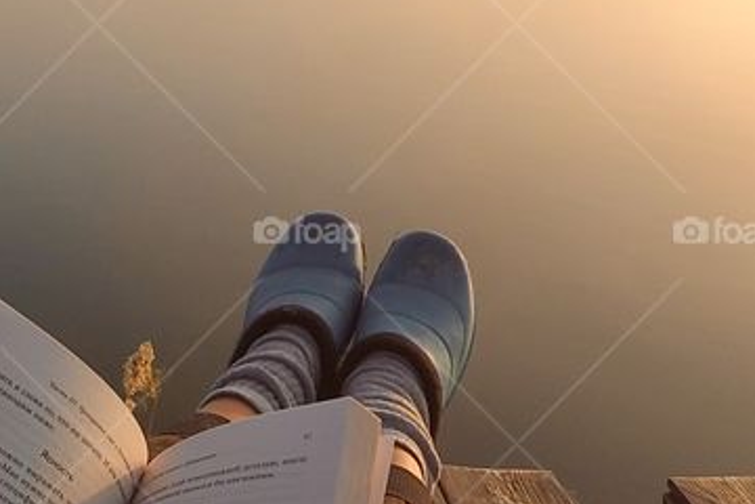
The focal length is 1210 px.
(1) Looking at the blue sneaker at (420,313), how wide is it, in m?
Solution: About 0.115 metres.
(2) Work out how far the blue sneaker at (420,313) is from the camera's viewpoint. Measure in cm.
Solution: About 116.4 centimetres.
